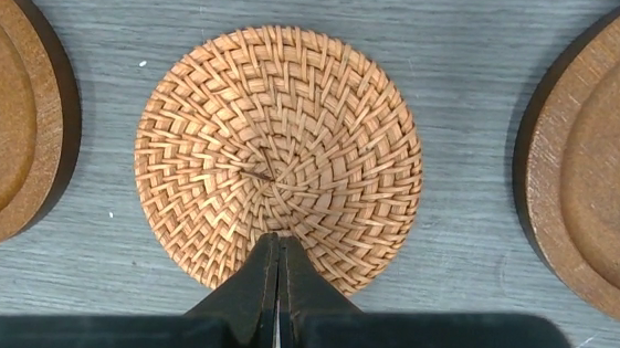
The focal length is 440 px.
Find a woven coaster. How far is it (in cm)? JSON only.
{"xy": [274, 130], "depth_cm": 14.4}
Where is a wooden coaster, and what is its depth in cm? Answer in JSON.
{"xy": [7, 86], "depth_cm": 15.0}
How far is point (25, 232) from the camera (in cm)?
17.2
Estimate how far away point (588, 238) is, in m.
0.135
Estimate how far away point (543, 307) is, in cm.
15.2
